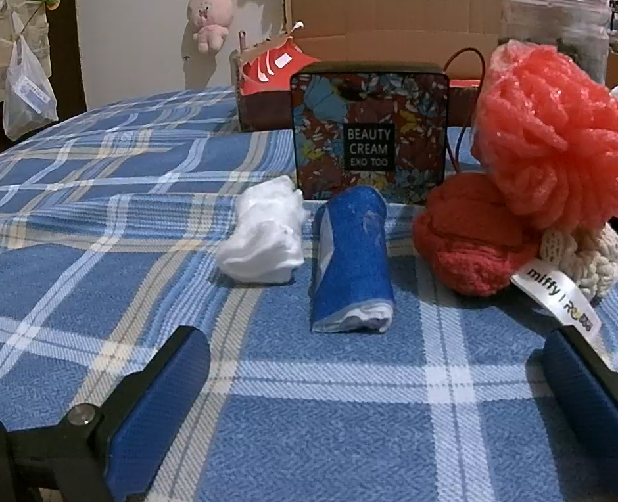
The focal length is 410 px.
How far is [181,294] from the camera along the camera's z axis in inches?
5.81

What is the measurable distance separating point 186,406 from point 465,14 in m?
0.531

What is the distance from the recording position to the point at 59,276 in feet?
0.527

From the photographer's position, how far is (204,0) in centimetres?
119.9

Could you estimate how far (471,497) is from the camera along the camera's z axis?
0.239 ft

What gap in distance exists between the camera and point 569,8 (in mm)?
124

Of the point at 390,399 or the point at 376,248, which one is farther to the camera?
the point at 376,248

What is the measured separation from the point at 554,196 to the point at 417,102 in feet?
0.258

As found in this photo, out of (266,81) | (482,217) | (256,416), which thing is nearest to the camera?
(256,416)

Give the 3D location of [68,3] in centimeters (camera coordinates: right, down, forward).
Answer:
(-106.5, -97.3, 123.3)

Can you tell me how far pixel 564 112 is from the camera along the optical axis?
0.093m

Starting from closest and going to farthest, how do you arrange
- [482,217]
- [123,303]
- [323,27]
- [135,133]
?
[482,217] < [123,303] < [135,133] < [323,27]

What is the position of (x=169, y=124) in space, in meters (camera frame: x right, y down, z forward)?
(-0.141, -0.121, 0.370)

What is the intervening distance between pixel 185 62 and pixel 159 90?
0.543 feet

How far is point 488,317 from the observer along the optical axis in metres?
0.121

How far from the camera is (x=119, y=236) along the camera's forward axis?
7.46 inches

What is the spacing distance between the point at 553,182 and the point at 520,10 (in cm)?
9.8

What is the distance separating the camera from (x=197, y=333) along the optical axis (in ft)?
0.363

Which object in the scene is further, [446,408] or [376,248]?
[376,248]

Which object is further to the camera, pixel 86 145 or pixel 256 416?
pixel 86 145

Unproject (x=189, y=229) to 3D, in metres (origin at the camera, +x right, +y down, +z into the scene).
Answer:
(-0.058, -0.009, 0.188)

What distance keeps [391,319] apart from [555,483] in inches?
2.70

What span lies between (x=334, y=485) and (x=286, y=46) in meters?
0.479
